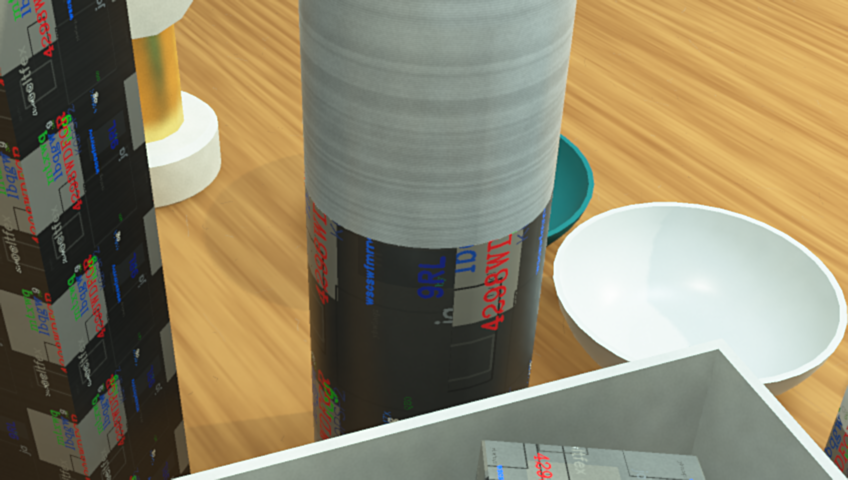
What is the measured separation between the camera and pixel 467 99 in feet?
1.064

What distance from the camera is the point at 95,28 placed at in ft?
1.087

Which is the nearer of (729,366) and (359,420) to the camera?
(729,366)

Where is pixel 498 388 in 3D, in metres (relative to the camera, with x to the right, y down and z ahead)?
(0.027, 0.055, 0.407)

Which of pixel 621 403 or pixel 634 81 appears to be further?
pixel 634 81

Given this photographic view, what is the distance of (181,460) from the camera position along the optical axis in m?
0.461

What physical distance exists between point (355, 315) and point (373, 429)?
0.055m

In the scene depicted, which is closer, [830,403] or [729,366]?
[729,366]

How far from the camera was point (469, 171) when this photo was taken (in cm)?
34.0

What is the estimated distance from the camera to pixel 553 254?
61.3cm

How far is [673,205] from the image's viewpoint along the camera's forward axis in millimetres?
577

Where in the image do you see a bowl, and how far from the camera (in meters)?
(698, 290), 0.578 meters

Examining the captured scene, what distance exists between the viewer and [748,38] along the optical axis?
0.840 meters

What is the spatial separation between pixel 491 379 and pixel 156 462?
14.2 cm

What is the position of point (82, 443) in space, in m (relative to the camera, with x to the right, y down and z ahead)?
(-0.118, 0.070, 0.382)

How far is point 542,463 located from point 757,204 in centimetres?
38.8

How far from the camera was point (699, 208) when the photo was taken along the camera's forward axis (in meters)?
0.576

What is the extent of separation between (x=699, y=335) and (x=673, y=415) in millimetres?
177
